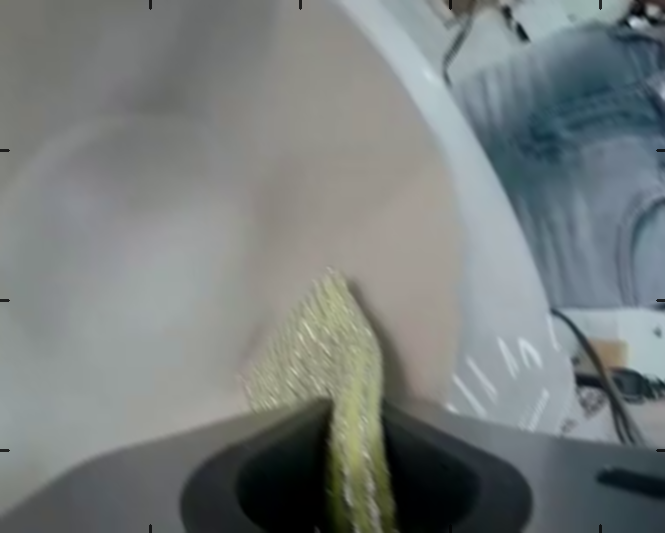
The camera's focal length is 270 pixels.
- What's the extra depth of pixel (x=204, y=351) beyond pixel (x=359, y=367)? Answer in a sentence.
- Depth-wise, pixel (x=204, y=351) exceeds pixel (x=359, y=367) by 7.3 centimetres.
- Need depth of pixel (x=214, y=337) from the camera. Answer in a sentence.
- The image puts pixel (x=214, y=337) at a depth of 17.6 centimetres.
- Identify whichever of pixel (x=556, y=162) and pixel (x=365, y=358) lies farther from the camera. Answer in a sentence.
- Between pixel (x=556, y=162) and pixel (x=365, y=358), the greater distance from the camera belongs to pixel (x=556, y=162).
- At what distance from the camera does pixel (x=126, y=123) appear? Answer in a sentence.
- The distance from the camera to pixel (x=126, y=123) is 12.5 centimetres.
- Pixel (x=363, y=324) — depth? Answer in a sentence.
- Pixel (x=363, y=324) lies at roughly 11.8 centimetres from the camera.
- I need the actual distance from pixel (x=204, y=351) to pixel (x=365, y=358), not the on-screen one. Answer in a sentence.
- The vector from pixel (x=204, y=351) to pixel (x=365, y=358) has a length of 12.7 centimetres.
